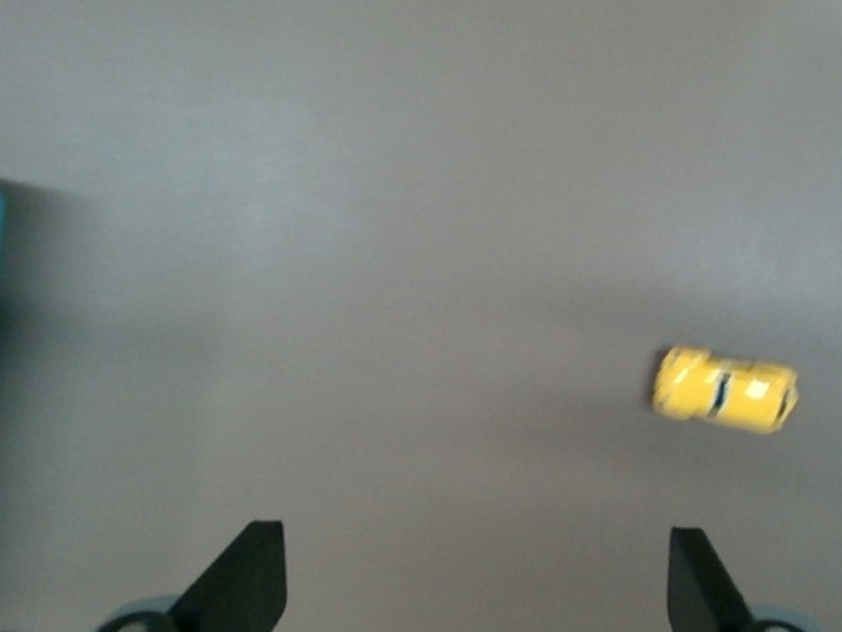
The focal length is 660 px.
How far are the tips of the gripper jaws from the yellow beetle car located at (751, 396), in centimeters? ~35.6cm
